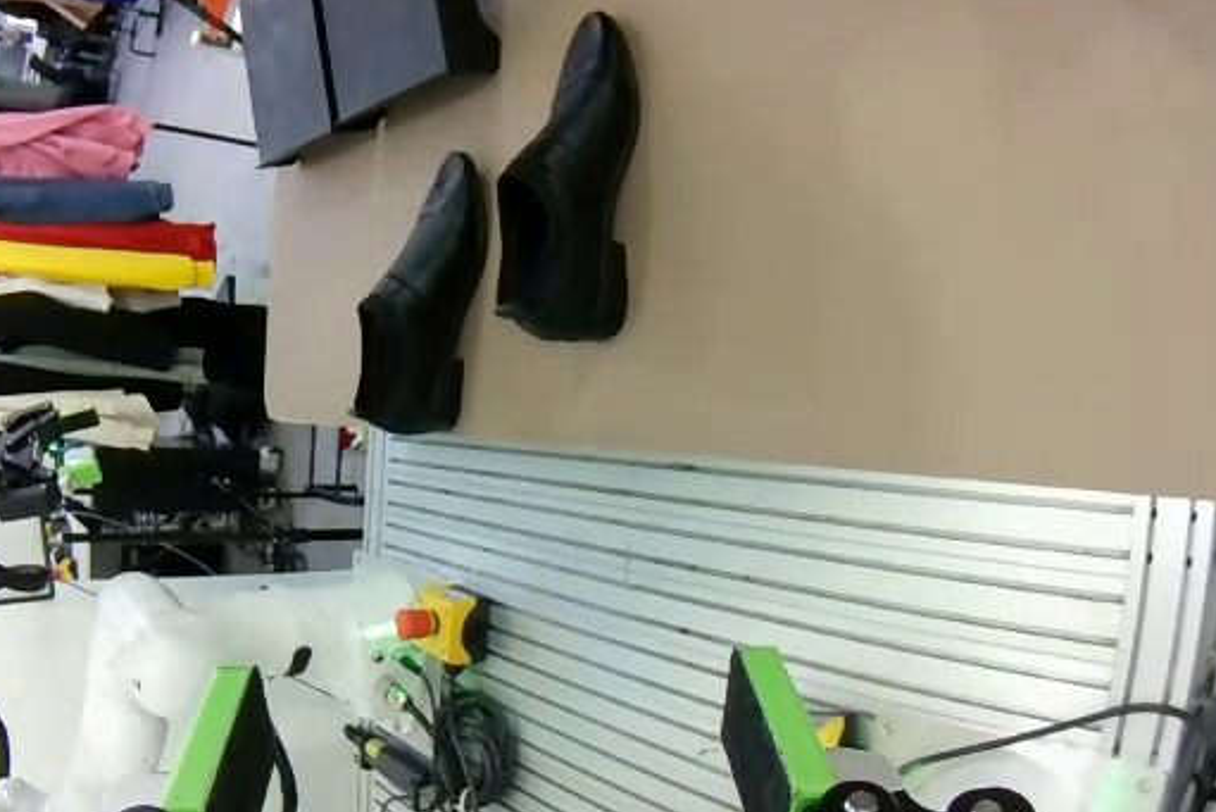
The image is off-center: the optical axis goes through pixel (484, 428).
**Question:** Give the position of the shoes in the camera frame (x right, y down, z forward), in mm.
**Answer:** (-52, -124, 786)

